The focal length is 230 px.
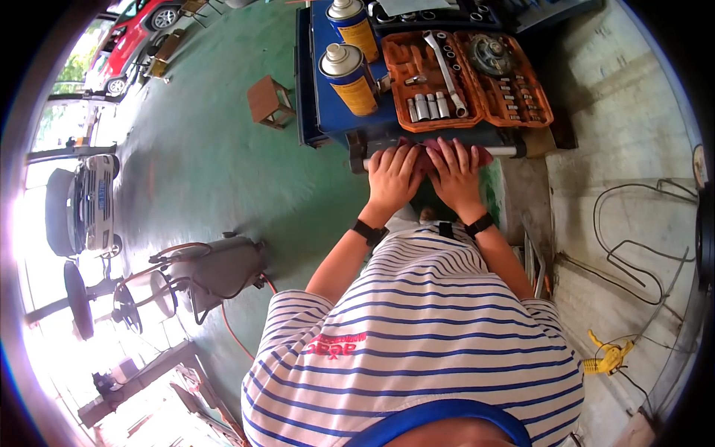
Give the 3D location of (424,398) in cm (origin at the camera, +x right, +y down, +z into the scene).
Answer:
(4.5, 12.0, 13.8)

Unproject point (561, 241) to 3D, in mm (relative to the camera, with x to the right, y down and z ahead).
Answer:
(649, 4, 551)

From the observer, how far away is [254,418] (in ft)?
0.45

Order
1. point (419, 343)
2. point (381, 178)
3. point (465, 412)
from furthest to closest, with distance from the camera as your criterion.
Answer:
point (381, 178)
point (419, 343)
point (465, 412)

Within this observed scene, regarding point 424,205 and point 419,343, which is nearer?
point 419,343

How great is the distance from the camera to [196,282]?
2.798 feet

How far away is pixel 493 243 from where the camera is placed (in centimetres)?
37.3

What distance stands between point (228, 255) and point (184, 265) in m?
0.34

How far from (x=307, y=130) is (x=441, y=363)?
0.59m

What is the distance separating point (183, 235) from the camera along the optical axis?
1.78m

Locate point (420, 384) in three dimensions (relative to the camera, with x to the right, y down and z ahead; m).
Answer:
(0.043, 0.113, 0.149)

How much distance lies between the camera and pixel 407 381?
153mm

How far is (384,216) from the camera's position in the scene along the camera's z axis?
431mm

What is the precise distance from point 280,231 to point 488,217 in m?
1.42

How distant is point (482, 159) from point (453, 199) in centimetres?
9.9

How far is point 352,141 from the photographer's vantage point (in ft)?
1.38

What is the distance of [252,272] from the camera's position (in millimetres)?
1371

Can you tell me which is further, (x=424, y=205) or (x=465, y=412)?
(x=424, y=205)

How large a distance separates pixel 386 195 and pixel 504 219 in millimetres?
481

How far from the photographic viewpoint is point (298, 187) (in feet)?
4.62

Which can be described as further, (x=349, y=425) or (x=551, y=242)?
(x=551, y=242)

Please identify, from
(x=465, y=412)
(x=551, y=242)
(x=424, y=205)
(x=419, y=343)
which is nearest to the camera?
(x=465, y=412)

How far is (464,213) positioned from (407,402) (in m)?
0.37
